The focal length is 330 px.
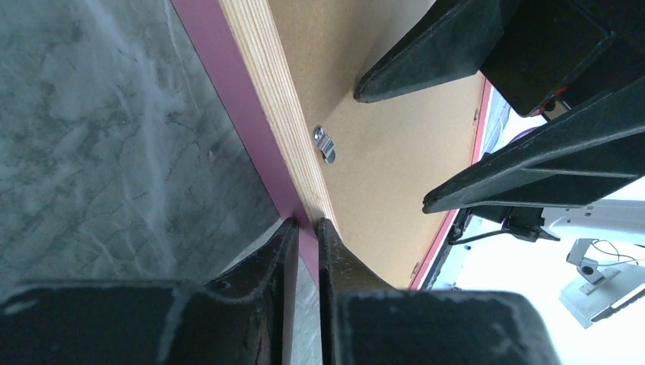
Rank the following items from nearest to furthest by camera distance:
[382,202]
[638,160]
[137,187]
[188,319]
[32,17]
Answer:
[188,319] → [32,17] → [137,187] → [638,160] → [382,202]

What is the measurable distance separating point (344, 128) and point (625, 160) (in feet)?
0.371

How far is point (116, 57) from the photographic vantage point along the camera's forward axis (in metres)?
0.080

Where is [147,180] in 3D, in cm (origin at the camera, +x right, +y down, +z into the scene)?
(-5.1, -0.1, 9.6)

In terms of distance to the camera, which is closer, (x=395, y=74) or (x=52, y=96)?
(x=52, y=96)

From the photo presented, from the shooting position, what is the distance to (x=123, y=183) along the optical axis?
3.56 inches

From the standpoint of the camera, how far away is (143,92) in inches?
3.43

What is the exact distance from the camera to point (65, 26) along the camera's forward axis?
70 mm

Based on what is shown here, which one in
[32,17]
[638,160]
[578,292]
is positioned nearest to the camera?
[32,17]

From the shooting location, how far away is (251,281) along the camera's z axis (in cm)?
7.7

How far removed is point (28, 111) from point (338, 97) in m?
0.109

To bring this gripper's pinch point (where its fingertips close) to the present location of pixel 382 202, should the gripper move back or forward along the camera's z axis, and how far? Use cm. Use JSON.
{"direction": "forward", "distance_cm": 8.1}

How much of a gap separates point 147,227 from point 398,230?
21.9 cm

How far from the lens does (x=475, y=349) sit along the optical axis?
0.030 meters

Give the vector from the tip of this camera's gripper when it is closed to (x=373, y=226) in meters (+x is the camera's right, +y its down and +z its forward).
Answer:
(0.043, 0.012, 0.081)

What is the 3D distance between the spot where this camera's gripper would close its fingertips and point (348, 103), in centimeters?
6.1

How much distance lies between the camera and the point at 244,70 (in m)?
0.091

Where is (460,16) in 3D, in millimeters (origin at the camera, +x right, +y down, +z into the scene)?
(57, -69, 134)

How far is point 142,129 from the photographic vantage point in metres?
0.090

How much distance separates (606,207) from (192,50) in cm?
55.4

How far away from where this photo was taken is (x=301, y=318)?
0.206 m

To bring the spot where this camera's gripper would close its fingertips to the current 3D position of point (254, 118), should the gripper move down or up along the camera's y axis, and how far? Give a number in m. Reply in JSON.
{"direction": "up", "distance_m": 0.039}

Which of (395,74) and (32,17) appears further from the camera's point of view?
(395,74)

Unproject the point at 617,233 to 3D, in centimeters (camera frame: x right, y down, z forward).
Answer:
(38.4, 6.4, 42.0)

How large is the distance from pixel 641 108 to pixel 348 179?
0.118 meters

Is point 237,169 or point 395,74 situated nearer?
point 237,169

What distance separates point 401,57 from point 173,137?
0.098m
